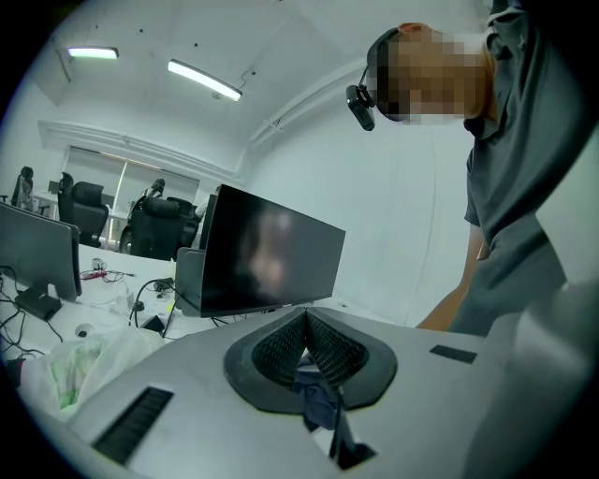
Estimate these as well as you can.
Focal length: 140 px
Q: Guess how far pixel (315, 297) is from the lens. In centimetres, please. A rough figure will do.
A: approx. 64 centimetres
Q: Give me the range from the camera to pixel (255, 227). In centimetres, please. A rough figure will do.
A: approx. 40 centimetres
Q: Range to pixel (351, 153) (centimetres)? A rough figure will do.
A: approx. 123 centimetres
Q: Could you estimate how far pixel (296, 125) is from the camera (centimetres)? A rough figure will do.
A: approx. 218 centimetres
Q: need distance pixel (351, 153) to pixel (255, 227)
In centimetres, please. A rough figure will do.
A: approx. 132 centimetres
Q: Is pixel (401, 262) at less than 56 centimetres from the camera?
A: no
